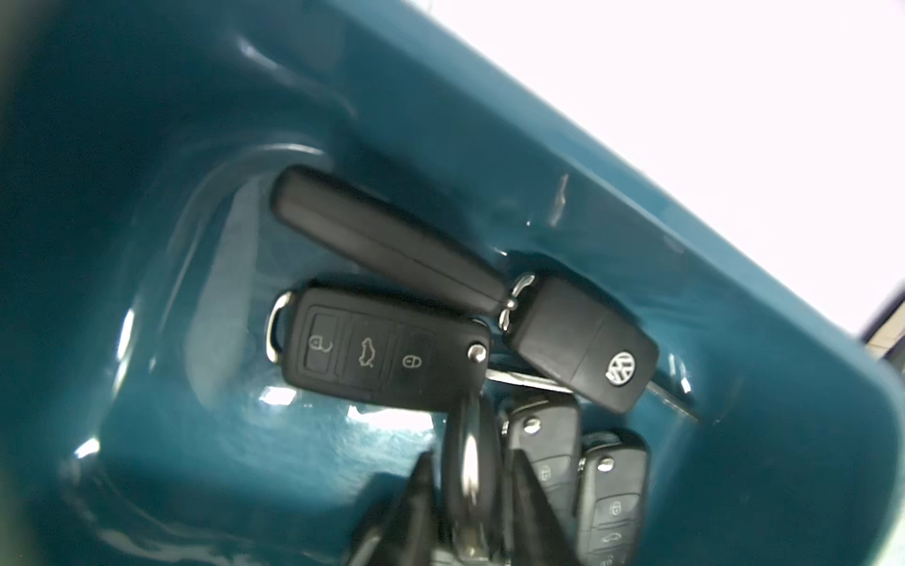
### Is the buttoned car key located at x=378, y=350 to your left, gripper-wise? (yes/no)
yes

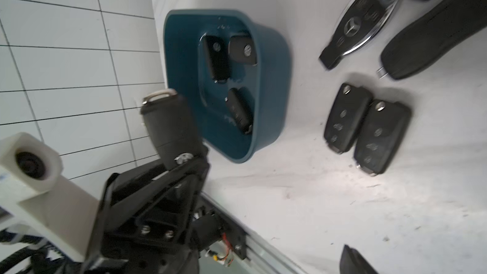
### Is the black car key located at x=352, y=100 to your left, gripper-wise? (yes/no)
no

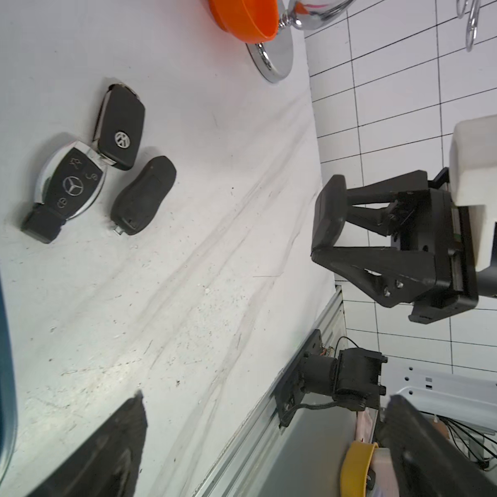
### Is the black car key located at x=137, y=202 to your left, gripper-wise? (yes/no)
yes

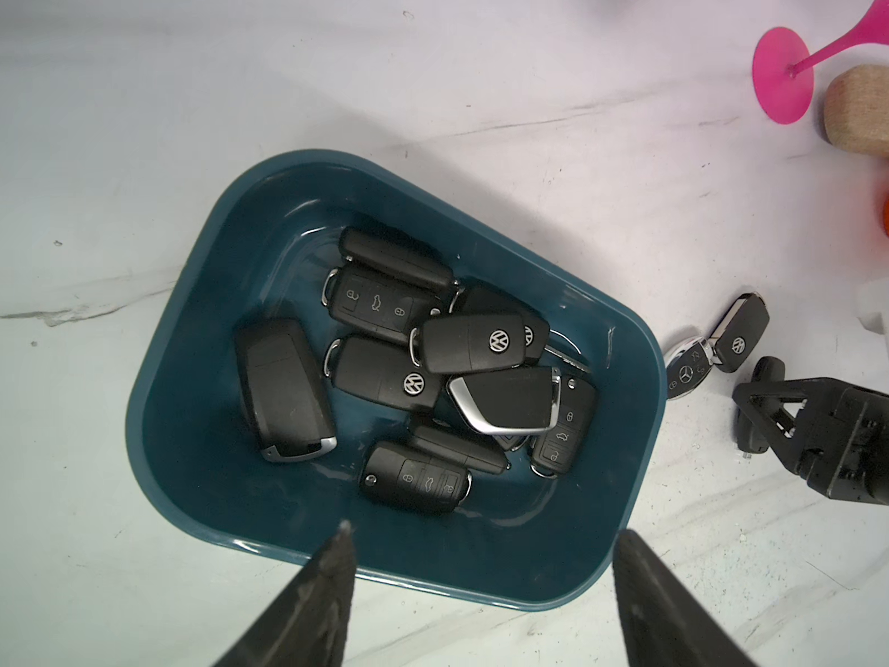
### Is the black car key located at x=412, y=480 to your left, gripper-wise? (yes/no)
yes

